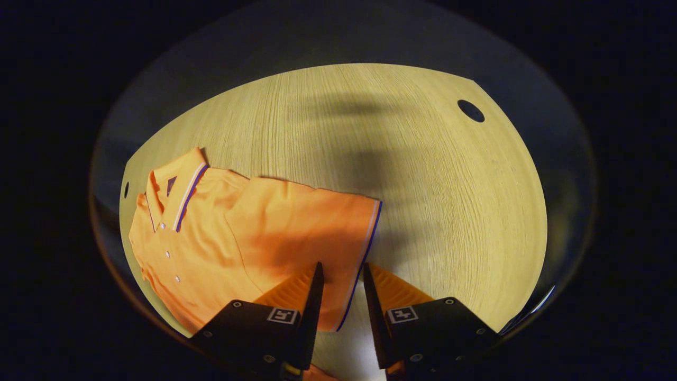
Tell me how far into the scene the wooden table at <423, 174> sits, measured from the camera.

about 0.153 m

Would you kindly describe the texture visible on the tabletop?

The tabletop has a fine, streaky wood grain.

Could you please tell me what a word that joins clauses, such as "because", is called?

A word that joins clauses is called a conjunction.

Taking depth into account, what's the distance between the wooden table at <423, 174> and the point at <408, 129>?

about 0.063 m

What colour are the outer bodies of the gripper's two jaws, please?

Black

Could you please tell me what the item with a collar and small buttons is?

It is a polo shirt.

